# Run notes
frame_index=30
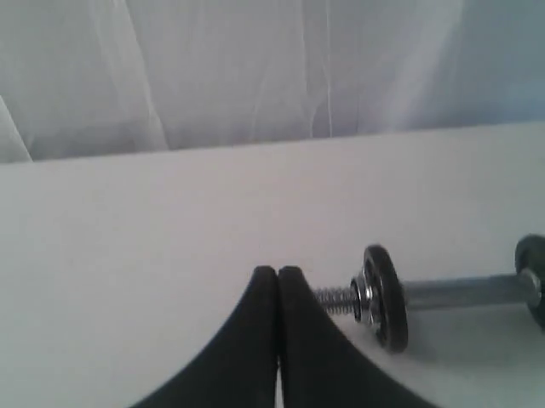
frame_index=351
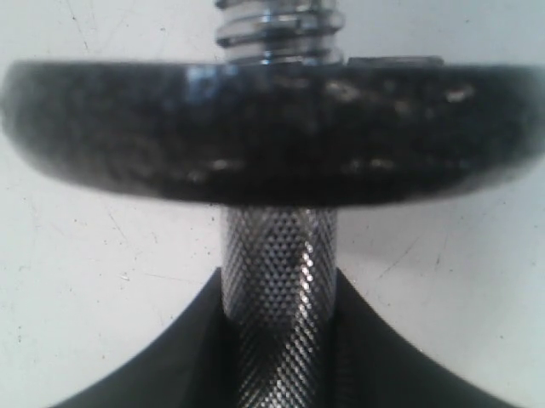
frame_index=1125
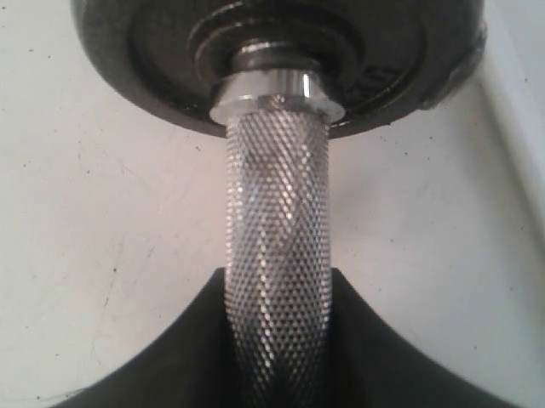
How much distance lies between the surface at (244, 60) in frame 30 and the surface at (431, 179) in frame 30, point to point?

about 354 millimetres

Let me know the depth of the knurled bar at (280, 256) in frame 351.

about 84 millimetres

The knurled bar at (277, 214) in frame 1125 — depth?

about 83 millimetres

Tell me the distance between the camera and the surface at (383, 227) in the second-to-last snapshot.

about 145 millimetres

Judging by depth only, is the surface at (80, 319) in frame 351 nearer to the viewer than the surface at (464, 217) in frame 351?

no

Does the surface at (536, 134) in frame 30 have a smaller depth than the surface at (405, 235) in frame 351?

no

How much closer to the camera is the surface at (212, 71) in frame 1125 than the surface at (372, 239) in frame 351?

57 millimetres

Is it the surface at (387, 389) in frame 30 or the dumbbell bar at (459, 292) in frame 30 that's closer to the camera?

the surface at (387, 389) in frame 30

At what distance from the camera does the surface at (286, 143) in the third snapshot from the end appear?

about 790 millimetres

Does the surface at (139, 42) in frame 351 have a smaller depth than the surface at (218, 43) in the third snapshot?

no

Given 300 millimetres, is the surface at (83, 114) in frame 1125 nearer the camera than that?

yes

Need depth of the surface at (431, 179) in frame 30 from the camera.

about 640 millimetres

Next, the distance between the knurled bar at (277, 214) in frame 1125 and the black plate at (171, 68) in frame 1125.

about 40 millimetres

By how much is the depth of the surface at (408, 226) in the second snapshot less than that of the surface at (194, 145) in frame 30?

646 millimetres

